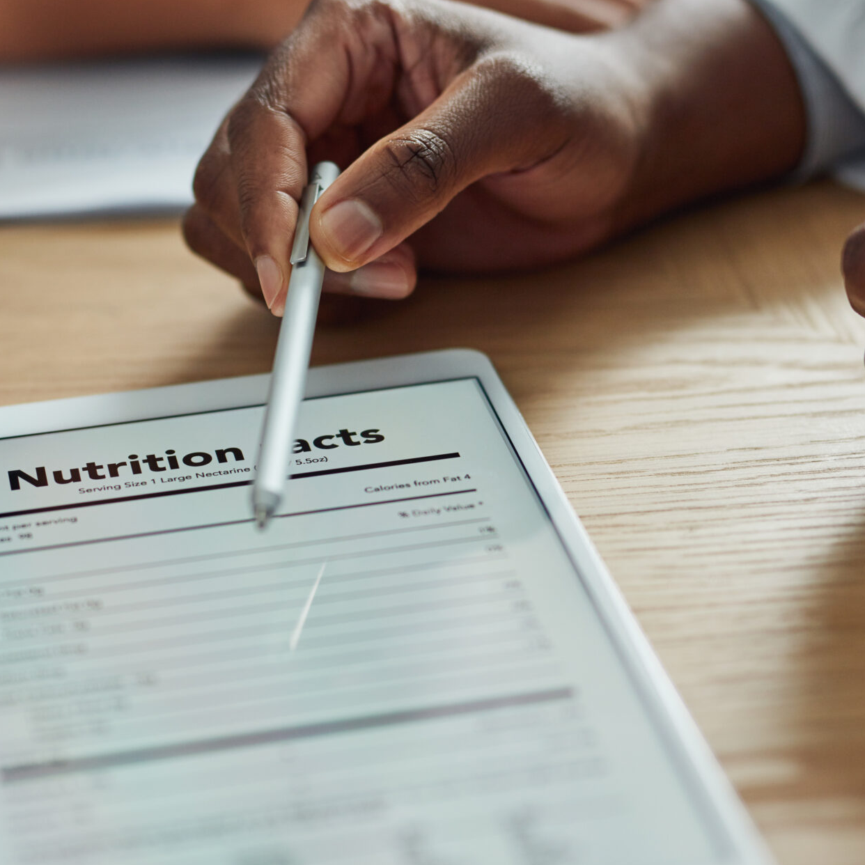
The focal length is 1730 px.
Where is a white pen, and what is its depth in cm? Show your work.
Location: (291, 359)
Edge pixels: (262, 526), (323, 162)
Span in the image = √((323 - 262)² + (526 - 162)²) = 369 px
Actual span ≈ 9.0 cm
Depth = focal length × actual span / span in the image = 1730 × 9.0 / 369 = 42.2 cm
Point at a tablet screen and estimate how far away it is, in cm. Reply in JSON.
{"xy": [264, 691], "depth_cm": 38.7}
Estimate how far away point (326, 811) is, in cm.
36.3
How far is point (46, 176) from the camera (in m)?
0.596
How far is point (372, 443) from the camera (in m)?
0.456
